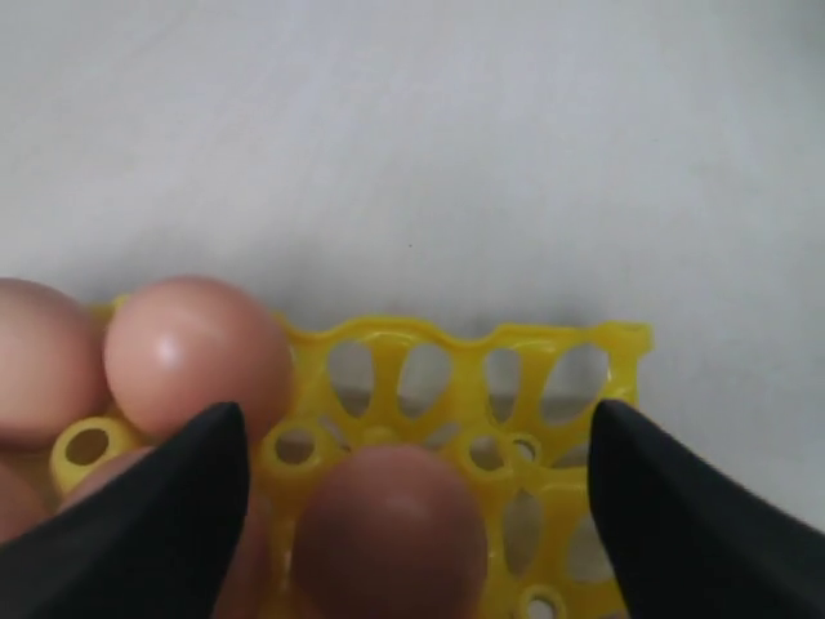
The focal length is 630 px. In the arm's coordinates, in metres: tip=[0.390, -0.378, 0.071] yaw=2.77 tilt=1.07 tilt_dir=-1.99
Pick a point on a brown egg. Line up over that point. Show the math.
Brown egg: pixel (391, 540)
Spot straight below the gripper: (411, 485)
Error right in the image ≈ -0.004 m
Error up in the image ≈ -0.011 m
Image right, in the arm's axes = (cos(yaw), sin(yaw)) = (cos(2.77), sin(2.77)) = (-0.932, 0.363)
Image up, in the arm's axes = (-sin(yaw), cos(yaw)) = (-0.363, -0.932)
Move = error right · image right + error up · image up = -0.004 · (-0.932, 0.363) + (-0.011) · (-0.363, -0.932) = (0.008, 0.009) m
New position = tip + move = (0.390, -0.378) + (0.008, 0.009) = (0.398, -0.369) m
Length of the move = √(0.008² + 0.009²) = 0.012 m
Lined up before moving (within 0.02 m)? 0.012 < 0.02, so yes
